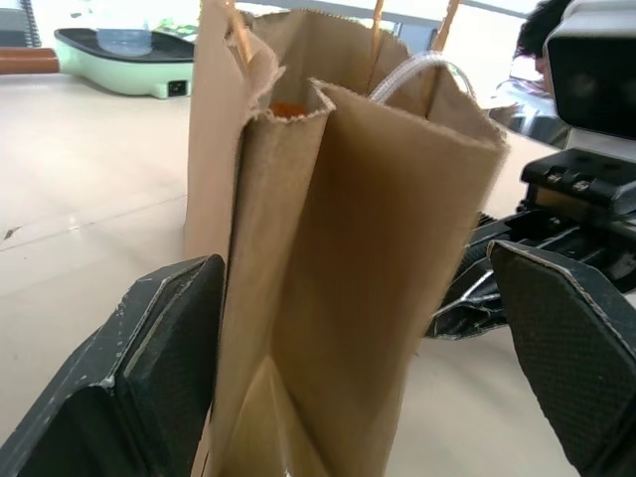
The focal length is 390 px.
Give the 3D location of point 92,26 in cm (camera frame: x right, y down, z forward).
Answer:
(-28.9, -27.6, 50.5)

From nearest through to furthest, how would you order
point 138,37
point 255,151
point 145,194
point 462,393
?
point 255,151, point 462,393, point 145,194, point 138,37

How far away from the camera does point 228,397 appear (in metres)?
0.090

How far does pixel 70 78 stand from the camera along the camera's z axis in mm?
486

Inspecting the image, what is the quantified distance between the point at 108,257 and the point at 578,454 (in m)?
0.241

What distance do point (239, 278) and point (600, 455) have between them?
0.067m

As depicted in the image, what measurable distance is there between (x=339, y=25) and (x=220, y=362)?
15.1 centimetres

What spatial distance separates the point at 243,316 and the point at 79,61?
51.2 centimetres

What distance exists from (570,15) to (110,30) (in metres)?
0.549

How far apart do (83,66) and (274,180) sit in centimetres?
51.4

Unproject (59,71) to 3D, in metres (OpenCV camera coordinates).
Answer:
(-0.305, -0.200, 0.462)

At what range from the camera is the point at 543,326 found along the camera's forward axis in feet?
0.251

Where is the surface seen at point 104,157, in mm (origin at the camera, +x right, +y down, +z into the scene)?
(-180, -70, 333)

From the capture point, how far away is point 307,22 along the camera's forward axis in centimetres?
17.5

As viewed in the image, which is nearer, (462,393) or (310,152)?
(310,152)

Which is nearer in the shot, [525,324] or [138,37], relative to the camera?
[525,324]

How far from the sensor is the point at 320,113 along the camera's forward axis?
0.073 meters

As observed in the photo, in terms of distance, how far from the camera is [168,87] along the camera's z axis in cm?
48.2

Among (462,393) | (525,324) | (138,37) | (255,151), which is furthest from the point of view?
(138,37)

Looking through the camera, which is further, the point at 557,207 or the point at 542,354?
the point at 557,207

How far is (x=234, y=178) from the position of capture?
67 mm

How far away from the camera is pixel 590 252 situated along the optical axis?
14.3 cm

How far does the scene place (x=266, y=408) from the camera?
0.447 feet
